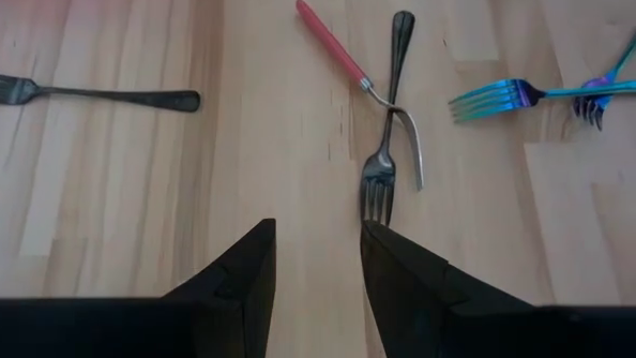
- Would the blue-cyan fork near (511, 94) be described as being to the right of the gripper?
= yes
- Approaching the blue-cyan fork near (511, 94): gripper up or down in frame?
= up
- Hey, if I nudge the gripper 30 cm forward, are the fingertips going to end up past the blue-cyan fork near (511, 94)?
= yes
